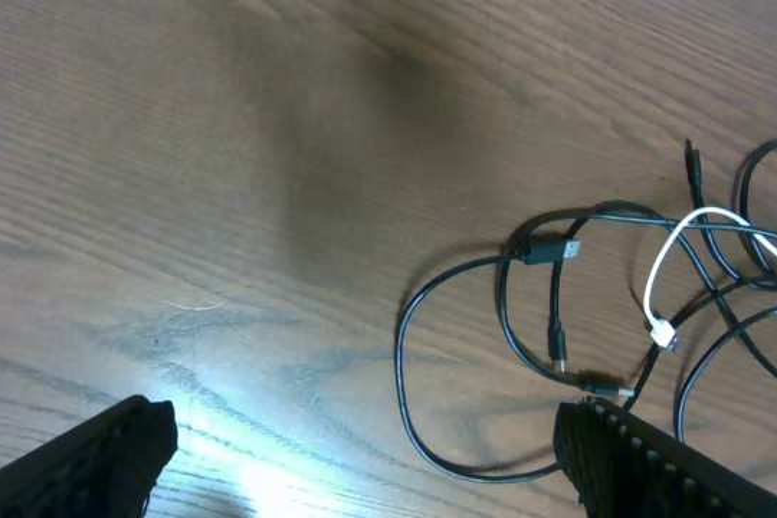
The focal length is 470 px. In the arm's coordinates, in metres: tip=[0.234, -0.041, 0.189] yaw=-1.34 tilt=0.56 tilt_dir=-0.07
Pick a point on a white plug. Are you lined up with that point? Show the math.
White plug: at (665, 338)
Going straight down, the gripper lands at: (309, 337)
Offset right in the image ≈ 0.251 m
Offset up in the image ≈ -0.003 m
Image right, in the arm's axes = (cos(yaw), sin(yaw)) = (cos(-1.34), sin(-1.34)) = (0.229, -0.973)
Image up, in the arm's axes = (-sin(yaw), cos(yaw)) = (0.973, 0.229)
Move = offset right × image right + offset up × image up = 0.251 × (0.229, -0.973) + (-0.003) × (0.973, 0.229) = (0.055, -0.245) m
Target = tip + move = (0.234, -0.041) + (0.055, -0.245) = (0.289, -0.286) m
Distance to move = √(0.055² + (-0.245)²) = 0.251 m
Lined up (within 0.02 m)? 0.251 ≥ 0.02, so no
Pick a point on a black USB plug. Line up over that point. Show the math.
Black USB plug: at (554, 252)
Going straight down, the gripper lands at: (309, 337)
Offset right in the image ≈ 0.163 m
Offset up in the image ≈ 0.056 m
Image right, in the arm's axes = (cos(yaw), sin(yaw)) = (cos(-1.34), sin(-1.34)) = (0.229, -0.973)
Image up, in the arm's axes = (-sin(yaw), cos(yaw)) = (0.973, 0.229)
Move = offset right × image right + offset up × image up = 0.163 × (0.229, -0.973) + 0.056 × (0.973, 0.229) = (0.092, -0.146) m
Target = tip + move = (0.234, -0.041) + (0.092, -0.146) = (0.326, -0.187) m
Distance to move = √(0.092² + (-0.146)²) = 0.173 m
Lined up to begin with (within 0.02 m)? 0.173 ≥ 0.02, so no
